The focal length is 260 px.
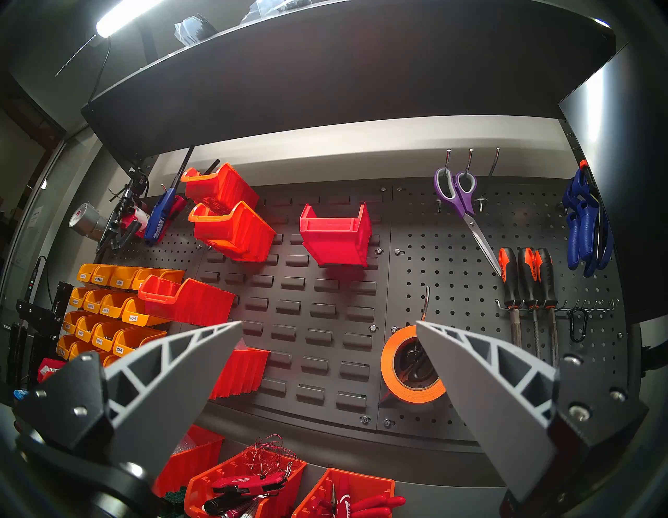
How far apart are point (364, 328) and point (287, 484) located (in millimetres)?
267

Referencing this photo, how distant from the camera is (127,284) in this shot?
55.1 centimetres

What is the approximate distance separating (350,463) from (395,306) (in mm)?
276

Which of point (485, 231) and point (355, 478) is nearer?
point (355, 478)

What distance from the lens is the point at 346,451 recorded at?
0.388 metres

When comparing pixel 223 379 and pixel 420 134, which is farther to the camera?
pixel 420 134

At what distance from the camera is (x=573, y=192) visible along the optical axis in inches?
14.09

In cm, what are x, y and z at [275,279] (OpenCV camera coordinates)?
(-11.6, 4.9, 54.2)

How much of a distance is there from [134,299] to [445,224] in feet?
2.337

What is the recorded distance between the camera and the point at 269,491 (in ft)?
0.821

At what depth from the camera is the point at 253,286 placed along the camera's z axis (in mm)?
549

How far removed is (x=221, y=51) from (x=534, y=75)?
2.244 feet

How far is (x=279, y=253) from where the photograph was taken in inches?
22.20

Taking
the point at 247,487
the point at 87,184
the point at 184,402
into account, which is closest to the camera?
the point at 184,402

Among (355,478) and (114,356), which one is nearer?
(355,478)

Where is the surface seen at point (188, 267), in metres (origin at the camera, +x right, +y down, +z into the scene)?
(-0.359, 0.026, 0.621)

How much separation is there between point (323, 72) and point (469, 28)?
31.2cm

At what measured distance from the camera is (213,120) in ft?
2.247

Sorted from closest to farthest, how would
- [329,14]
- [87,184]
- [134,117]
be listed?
[329,14] < [134,117] < [87,184]

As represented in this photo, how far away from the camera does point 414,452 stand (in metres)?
0.362

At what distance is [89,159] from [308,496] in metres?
1.632

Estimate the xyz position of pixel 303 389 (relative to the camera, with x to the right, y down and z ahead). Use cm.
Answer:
(-4.6, 23.6, 43.7)

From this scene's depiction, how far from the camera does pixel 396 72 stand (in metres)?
0.502
